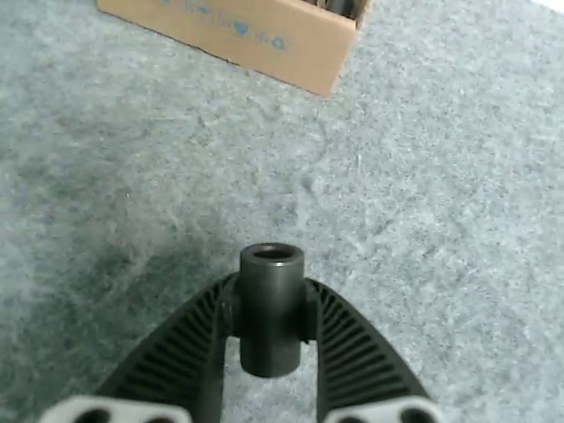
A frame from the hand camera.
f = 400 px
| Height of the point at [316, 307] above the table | 2.5 inches |
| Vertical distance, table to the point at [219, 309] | 2.6 inches |
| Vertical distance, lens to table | 6.8 inches |
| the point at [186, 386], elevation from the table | 3.2 inches |
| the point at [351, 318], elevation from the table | 2.8 inches |
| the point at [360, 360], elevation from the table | 3.2 inches |
